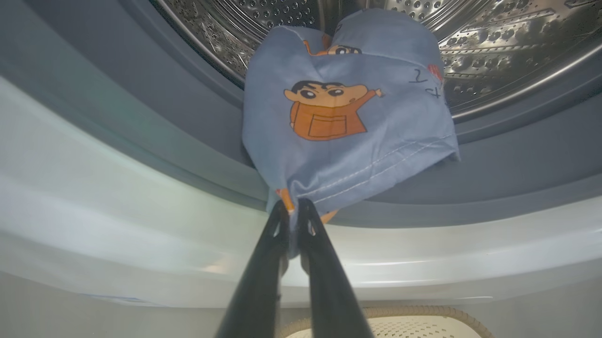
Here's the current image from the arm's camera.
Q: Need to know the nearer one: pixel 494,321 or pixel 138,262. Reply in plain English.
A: Going with pixel 138,262.
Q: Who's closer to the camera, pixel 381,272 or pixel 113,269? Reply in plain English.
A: Pixel 113,269 is closer.
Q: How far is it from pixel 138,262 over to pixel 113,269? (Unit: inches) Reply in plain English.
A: Around 0.9 inches.
